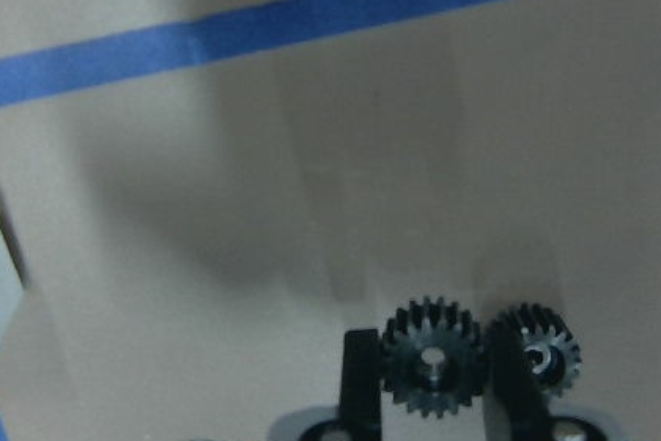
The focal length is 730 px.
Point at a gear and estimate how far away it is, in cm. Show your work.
Location: (430, 342)
Opposite edges: (431, 299), (437, 416)
Apparent span = √((437 − 431)² + (416 − 299)²) = 117 px
Actual span ≈ 2.2 cm
Depth = focal length × actual span / apparent span = 730 × 2.2 / 117 = 13.7 cm
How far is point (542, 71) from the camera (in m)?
0.165
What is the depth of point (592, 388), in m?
0.186
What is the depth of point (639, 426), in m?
0.190
